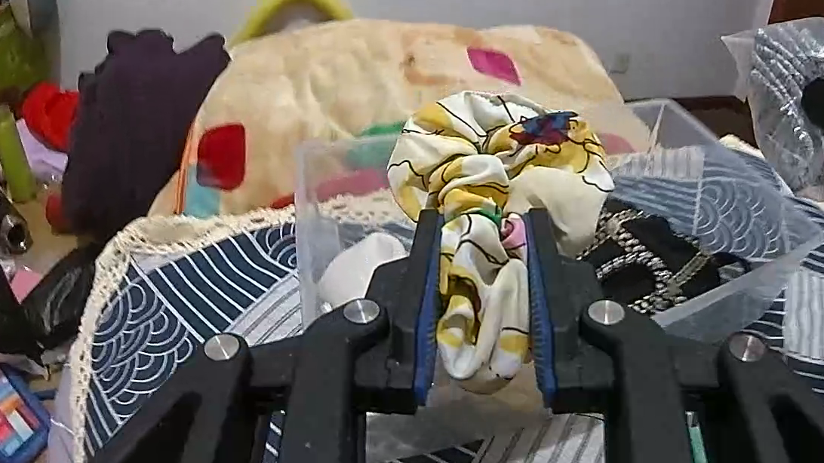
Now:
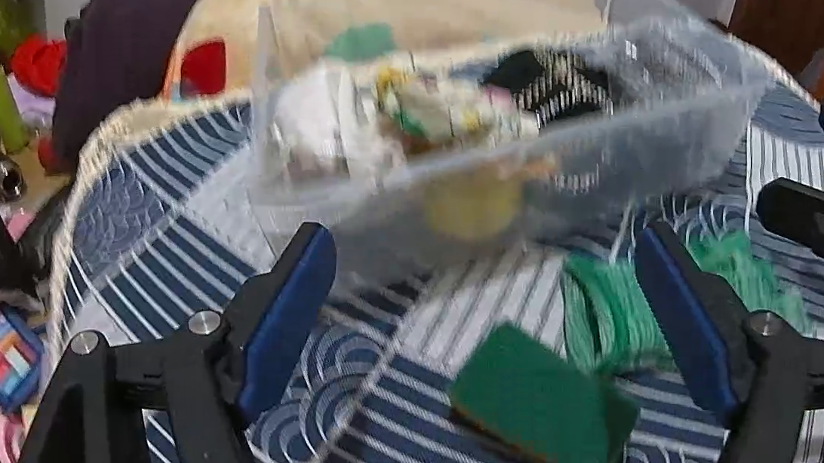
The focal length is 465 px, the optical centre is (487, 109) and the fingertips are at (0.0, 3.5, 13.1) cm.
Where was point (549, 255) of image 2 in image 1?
[596, 423]
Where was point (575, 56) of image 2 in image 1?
[628, 206]
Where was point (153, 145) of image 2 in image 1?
[175, 266]
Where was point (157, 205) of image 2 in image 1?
[183, 338]
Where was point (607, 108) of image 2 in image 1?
[663, 278]
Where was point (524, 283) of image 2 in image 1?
[572, 449]
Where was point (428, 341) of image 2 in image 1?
out of view
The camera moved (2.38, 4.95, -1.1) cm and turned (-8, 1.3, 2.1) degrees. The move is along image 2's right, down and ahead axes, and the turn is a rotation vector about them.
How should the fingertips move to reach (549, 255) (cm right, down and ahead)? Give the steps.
Match in image 1: (596, 423)
Lens distortion: too large to triangulate
Depth: about 21.3 cm
Right of the camera: about 3.0 cm
Down from the camera: about 7.0 cm
Offset = (right, down, depth) - fingertips = (3.0, 7.0, 21.3) - (0.0, 3.5, 13.1) = (3.0, 3.5, 8.2) cm
Between the fingers? no
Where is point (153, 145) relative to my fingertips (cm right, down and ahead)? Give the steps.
Match in image 1: (175, 266)
Lens distortion: too large to triangulate
Depth: about 24.7 cm
Right of the camera: about -21.9 cm
Down from the camera: about 2.4 cm
Offset = (right, down, depth) - fingertips = (-21.9, 2.4, 24.7) - (0.0, 3.5, 13.1) = (-21.9, -1.1, 11.6) cm
Between the fingers? no
